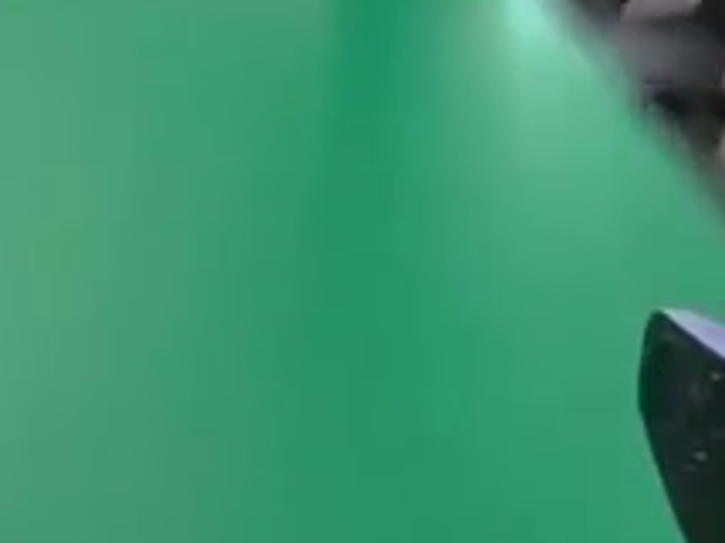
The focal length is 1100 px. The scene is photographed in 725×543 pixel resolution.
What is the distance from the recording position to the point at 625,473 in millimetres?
250

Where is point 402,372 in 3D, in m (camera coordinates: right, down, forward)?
(0.008, 0.023, 0.262)

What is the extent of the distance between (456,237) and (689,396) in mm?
192

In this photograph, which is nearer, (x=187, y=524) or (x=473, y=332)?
(x=187, y=524)

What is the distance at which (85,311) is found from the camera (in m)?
0.262

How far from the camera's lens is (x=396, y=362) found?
263 mm

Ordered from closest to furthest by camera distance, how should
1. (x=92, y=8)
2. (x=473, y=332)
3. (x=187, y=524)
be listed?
(x=187, y=524) → (x=473, y=332) → (x=92, y=8)

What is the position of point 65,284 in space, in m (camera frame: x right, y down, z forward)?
(-0.075, 0.003, 0.268)

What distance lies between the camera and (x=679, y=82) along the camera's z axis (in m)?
0.348

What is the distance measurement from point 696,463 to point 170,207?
0.680ft

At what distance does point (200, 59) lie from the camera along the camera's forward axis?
0.340 m

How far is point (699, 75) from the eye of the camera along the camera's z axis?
0.354m

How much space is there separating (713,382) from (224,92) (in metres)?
0.248

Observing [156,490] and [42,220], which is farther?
[42,220]

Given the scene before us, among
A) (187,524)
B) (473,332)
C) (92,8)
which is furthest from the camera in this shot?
(92,8)

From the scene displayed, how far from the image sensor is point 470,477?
244 mm

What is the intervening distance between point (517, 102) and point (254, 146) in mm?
84

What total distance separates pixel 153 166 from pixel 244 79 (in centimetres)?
4.9

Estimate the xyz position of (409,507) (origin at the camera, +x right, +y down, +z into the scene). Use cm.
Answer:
(0.9, 4.9, 23.7)

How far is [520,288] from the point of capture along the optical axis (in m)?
0.285

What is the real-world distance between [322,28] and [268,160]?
69 millimetres

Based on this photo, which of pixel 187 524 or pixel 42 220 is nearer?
pixel 187 524

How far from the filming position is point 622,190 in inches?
12.44
